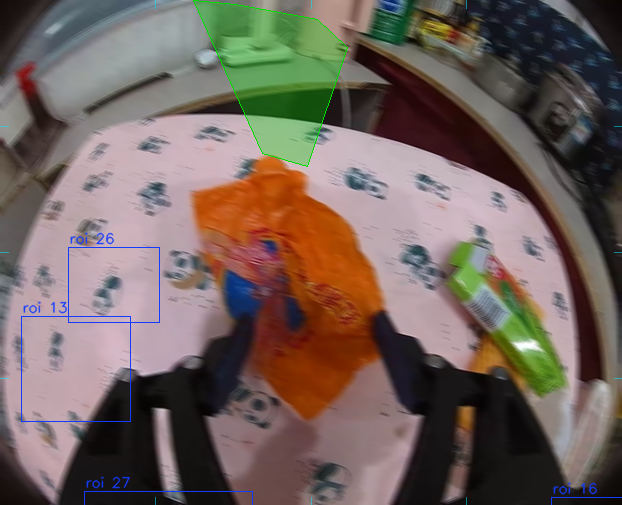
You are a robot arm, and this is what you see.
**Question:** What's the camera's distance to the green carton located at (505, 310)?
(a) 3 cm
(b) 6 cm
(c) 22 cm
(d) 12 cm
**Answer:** (d) 12 cm

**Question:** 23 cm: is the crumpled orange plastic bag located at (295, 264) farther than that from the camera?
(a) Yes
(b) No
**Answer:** (b) No

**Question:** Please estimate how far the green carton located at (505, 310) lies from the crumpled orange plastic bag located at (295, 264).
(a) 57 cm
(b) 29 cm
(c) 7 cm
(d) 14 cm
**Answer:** (d) 14 cm

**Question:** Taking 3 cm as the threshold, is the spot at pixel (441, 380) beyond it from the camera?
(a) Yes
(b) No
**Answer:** (a) Yes

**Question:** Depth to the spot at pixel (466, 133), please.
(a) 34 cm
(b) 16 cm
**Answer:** (a) 34 cm

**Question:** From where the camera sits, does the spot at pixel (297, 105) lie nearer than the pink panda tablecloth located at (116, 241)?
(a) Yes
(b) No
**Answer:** (b) No

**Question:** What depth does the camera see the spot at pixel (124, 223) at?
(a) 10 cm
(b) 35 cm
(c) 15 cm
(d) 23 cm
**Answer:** (c) 15 cm

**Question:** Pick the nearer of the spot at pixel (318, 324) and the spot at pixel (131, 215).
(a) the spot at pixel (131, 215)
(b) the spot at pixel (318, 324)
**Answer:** (b) the spot at pixel (318, 324)

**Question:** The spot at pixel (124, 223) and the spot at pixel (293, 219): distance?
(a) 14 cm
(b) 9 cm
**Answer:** (a) 14 cm

